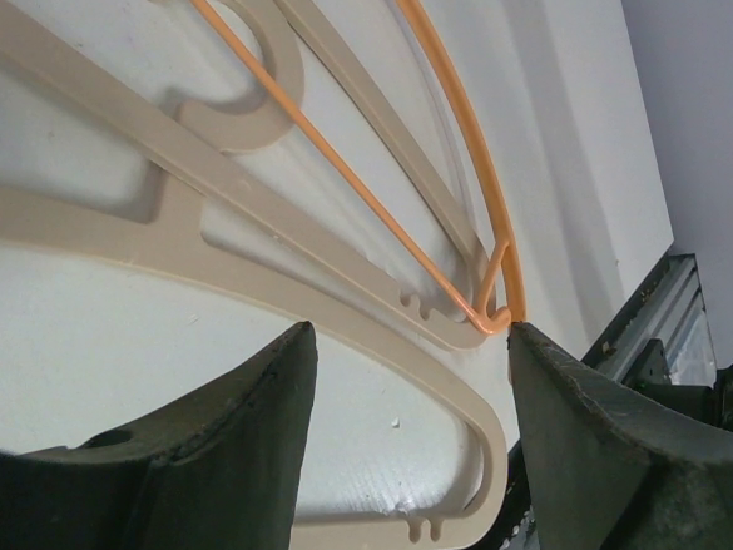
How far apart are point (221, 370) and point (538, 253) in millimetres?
257

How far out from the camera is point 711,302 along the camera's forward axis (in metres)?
0.667

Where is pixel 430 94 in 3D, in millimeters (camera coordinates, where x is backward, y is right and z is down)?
(-310, 38, -105)

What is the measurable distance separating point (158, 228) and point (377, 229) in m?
0.111

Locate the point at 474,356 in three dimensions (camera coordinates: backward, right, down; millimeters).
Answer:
(-316, 64, 48)

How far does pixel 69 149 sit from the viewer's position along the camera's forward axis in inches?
7.01

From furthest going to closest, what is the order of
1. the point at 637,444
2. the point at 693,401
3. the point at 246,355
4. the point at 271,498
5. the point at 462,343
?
the point at 693,401 → the point at 462,343 → the point at 246,355 → the point at 271,498 → the point at 637,444

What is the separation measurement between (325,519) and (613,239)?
14.99 inches

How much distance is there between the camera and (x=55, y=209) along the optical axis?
0.555 feet

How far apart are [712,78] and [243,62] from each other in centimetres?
59.2

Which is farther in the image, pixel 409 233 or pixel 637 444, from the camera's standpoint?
pixel 409 233

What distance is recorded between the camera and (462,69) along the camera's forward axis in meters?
0.336

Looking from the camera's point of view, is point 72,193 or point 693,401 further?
point 693,401

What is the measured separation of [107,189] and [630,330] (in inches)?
18.29

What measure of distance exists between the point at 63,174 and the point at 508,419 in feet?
0.890

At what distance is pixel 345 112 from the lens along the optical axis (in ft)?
0.859

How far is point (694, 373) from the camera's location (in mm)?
595

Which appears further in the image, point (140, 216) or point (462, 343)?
point (462, 343)

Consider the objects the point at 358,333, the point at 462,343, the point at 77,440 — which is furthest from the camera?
the point at 462,343

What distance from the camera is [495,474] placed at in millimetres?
300

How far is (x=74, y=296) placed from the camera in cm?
17.6

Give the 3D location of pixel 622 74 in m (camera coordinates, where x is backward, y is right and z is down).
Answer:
(-0.548, 0.273, -0.215)

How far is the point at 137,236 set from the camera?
0.184 meters
